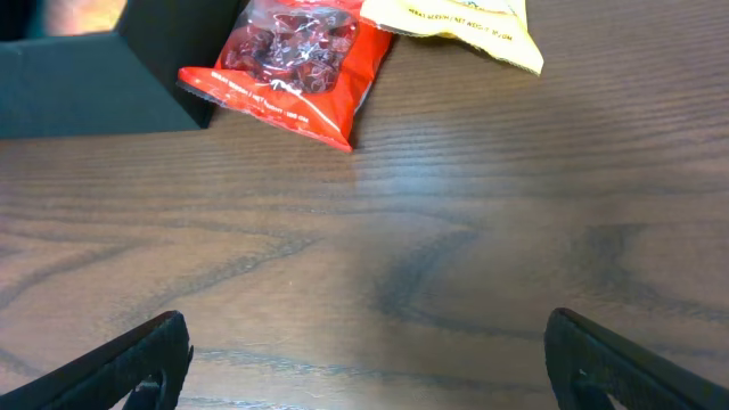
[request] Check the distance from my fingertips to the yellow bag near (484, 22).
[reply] 192 mm
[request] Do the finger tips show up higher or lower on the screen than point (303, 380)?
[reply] higher
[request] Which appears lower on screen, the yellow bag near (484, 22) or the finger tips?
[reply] the finger tips
